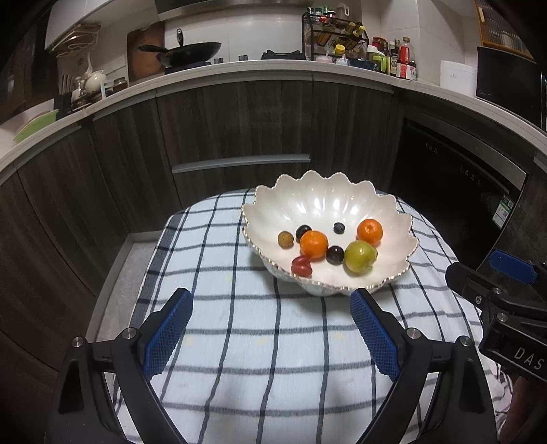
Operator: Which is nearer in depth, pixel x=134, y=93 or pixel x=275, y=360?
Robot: Pixel x=275, y=360 is closer to the camera.
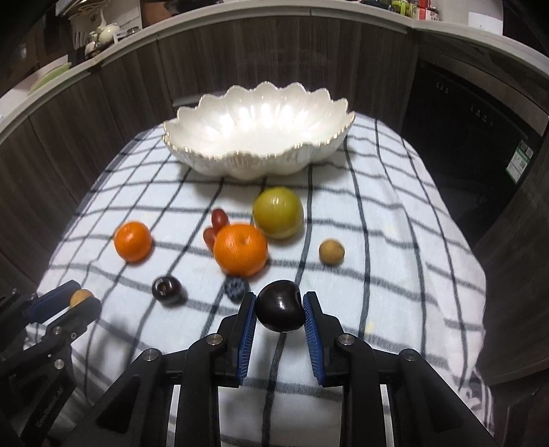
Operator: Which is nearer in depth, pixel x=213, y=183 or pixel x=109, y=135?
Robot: Pixel x=213, y=183 is closer to the camera.
